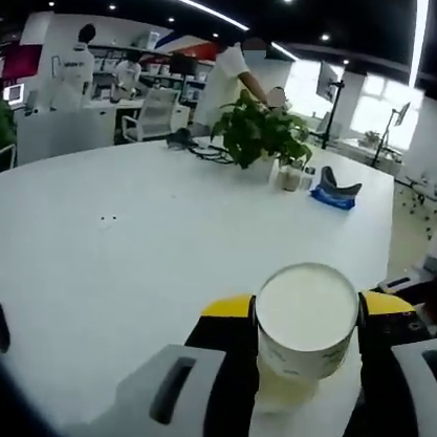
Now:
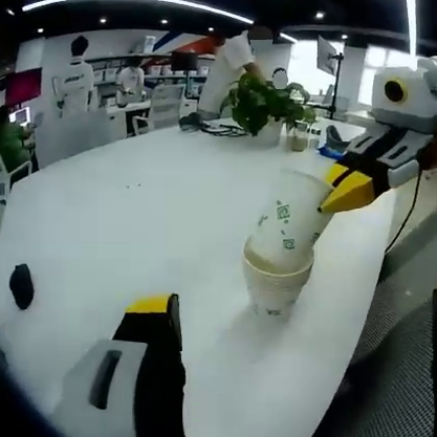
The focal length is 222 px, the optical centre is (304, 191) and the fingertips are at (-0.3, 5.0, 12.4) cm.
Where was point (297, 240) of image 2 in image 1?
[300, 374]
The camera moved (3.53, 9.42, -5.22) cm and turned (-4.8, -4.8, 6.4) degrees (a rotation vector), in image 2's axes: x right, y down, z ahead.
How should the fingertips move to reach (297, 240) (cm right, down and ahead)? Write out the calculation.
In image 1: (300, 374)
Lens distortion: too large to triangulate
Estimated depth ≈ 19.4 cm
Right of the camera = (x - centre x) × depth / focal length = (297 - 304) × 19.4 / 222 = -0.6 cm
Down from the camera = (y - centre y) × depth / focal length = (240 - 191) × 19.4 / 222 = 4.3 cm
From the fingertips = (right, down, depth) - fingertips = (-0.6, 4.3, 19.4) - (-0.3, 5.0, 12.4) = (-0.3, -0.7, 7.0) cm
Is that point where the fingertips would close? no
